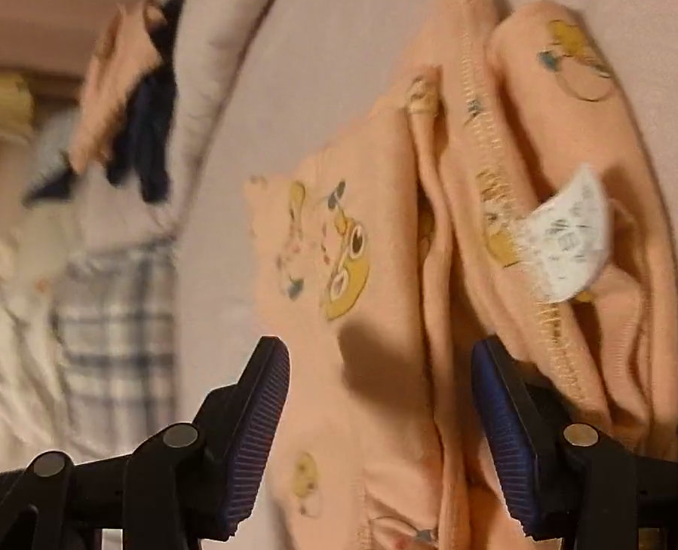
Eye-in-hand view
How far is the plaid cloth at pixel column 113, row 315 from where the picture was taken? (Unit: m) 0.622 meters
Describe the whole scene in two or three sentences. A peach garment printed with cartoon characters lies on a pale fabric surface, with a white label sticking out of it. The two jaws of a black gripper reach in from the bottom of the view. On the left, out of focus, are a plaid cloth and some more peach and dark fabric.
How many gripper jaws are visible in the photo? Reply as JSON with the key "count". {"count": 2}
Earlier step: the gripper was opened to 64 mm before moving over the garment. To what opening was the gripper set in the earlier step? The gripper was opened to 64 mm.
At what distance from the camera does the spot at column 139, row 432 appear? (Unit: m) 0.553 meters
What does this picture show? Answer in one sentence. A black gripper with ridged blue pads is held over a peach-coloured garment with cartoon prints, lying on a pale fabric surface.
